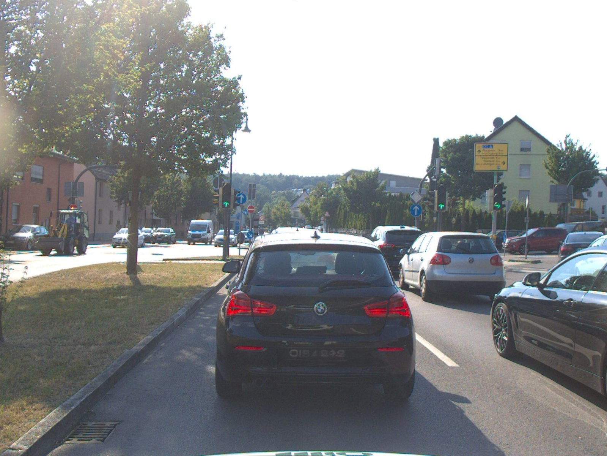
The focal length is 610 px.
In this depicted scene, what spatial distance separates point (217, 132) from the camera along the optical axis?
714 inches

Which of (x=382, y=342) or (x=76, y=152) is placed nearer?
(x=382, y=342)

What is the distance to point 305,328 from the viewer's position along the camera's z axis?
4.83 metres

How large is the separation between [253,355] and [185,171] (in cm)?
1508

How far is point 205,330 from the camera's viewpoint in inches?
359

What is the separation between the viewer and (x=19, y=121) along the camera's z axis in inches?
248

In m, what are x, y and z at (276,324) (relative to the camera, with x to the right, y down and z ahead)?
(-0.22, 0.74, 4.89)

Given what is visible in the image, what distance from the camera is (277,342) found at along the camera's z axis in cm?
484

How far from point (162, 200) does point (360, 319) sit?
7268cm

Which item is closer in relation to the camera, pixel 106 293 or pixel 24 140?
pixel 24 140

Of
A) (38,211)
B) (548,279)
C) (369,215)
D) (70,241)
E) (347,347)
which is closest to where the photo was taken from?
(347,347)

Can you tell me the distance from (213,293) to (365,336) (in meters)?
9.41

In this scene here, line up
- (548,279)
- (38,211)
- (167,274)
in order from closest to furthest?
(548,279), (167,274), (38,211)

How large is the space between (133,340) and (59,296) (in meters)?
5.38

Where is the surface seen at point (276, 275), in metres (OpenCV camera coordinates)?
(-0.23, 0.38, 5.21)

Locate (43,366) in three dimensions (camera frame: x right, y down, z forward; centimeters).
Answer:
(-258, 130, 603)

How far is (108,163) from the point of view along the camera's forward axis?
16.2m

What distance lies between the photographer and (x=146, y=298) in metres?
11.6

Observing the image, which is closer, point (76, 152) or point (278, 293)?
point (278, 293)

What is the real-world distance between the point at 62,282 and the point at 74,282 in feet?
1.07

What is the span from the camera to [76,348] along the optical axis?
6824mm

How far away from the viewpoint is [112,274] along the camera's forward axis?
17703 millimetres

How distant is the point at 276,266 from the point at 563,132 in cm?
6032
